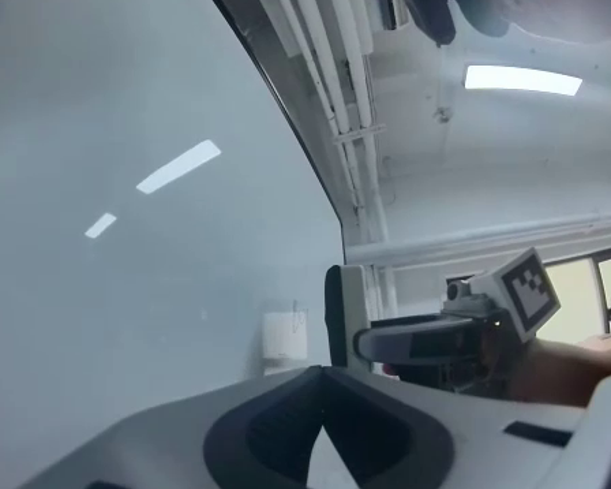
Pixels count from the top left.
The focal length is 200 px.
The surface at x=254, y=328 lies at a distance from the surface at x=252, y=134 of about 220 mm.
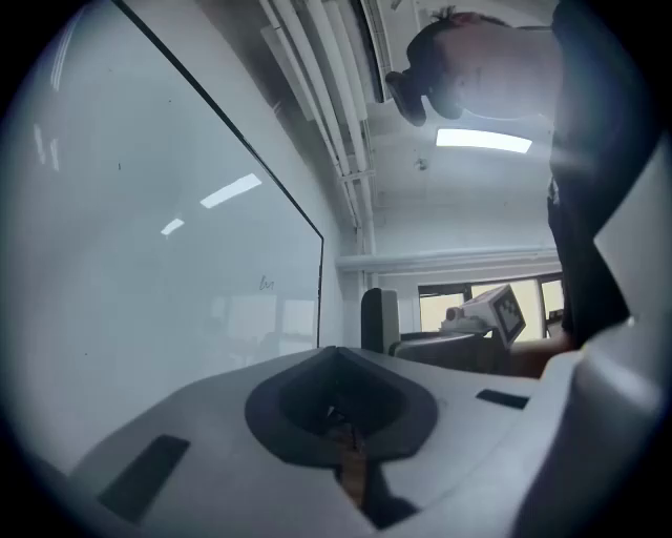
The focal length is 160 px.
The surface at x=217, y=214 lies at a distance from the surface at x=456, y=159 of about 2848 mm.
